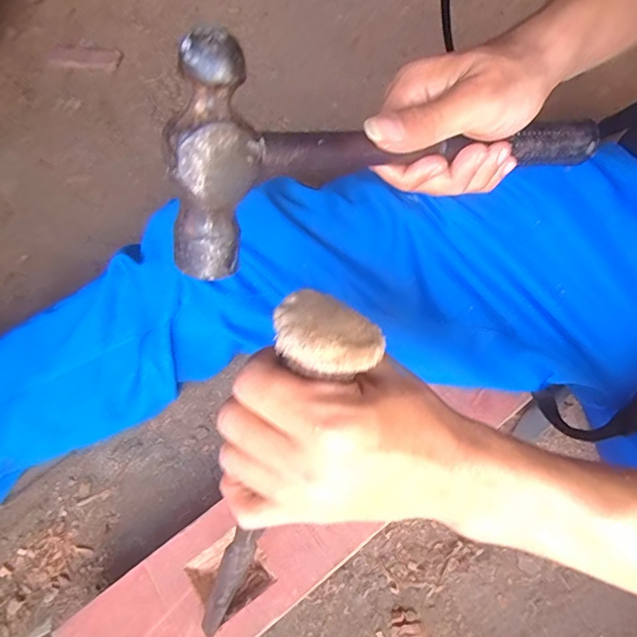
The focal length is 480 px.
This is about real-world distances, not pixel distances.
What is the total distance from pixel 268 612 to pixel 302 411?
23.4 cm

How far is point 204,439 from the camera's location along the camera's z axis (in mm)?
467

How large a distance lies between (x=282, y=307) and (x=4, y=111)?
73.4cm

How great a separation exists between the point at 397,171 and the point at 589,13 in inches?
5.56

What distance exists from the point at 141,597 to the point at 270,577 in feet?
0.32

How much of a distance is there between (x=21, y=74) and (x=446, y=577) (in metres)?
0.88

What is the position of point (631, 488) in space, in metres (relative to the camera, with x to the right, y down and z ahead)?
(0.133, 0.072, 0.203)

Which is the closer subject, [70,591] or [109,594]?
[109,594]

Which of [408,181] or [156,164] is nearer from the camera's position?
[408,181]

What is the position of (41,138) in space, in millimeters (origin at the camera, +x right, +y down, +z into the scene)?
(-396, -257, 682)

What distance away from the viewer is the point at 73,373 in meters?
0.37

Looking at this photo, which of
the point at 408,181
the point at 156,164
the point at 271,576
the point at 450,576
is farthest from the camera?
the point at 156,164

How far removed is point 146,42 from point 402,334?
71.7 centimetres

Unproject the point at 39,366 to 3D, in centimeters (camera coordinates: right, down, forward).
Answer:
(-21.4, 3.7, 36.6)

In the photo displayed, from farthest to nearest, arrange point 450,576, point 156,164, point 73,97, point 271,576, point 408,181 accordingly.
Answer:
1. point 73,97
2. point 156,164
3. point 450,576
4. point 271,576
5. point 408,181

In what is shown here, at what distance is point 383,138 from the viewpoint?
0.23 meters

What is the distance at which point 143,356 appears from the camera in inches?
14.83

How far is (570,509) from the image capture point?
0.657ft

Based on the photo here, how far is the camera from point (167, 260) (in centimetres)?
35.9

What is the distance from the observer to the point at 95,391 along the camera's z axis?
377 millimetres

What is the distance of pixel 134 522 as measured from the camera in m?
0.43

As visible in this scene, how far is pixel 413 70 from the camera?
0.25m
